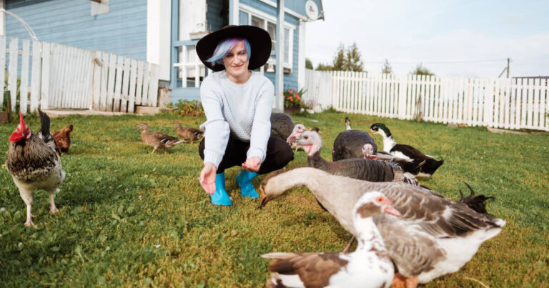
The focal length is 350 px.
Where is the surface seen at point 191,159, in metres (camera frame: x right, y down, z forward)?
(-1.68, 0.30, 7.12)

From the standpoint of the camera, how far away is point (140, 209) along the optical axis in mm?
4090

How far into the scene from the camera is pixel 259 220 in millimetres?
3936

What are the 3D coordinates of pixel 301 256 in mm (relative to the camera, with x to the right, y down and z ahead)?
(193, 808, 2527)

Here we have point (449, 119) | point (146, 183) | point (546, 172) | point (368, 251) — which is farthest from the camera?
point (449, 119)

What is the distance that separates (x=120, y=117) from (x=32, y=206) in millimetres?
7977

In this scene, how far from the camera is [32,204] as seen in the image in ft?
13.3

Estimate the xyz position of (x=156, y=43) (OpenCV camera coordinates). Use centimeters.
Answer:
(-446, -379, 1330)

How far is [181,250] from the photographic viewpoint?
10.7 ft

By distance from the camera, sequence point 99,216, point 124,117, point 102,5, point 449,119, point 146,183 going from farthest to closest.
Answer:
1. point 449,119
2. point 102,5
3. point 124,117
4. point 146,183
5. point 99,216

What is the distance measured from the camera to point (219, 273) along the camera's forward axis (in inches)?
115

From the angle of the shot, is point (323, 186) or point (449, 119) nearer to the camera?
point (323, 186)

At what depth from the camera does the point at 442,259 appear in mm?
2615

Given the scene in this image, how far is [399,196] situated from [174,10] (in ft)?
42.5

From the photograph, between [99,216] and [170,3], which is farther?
[170,3]

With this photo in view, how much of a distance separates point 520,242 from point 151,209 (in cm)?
411

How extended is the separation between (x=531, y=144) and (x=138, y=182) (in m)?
12.5

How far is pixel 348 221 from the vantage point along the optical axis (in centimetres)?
280

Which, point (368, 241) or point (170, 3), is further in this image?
point (170, 3)

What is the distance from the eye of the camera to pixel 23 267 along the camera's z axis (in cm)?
291

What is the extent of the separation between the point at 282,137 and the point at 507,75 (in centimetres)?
4829

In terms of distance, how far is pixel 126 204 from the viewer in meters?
4.17

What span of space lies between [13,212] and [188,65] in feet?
34.2
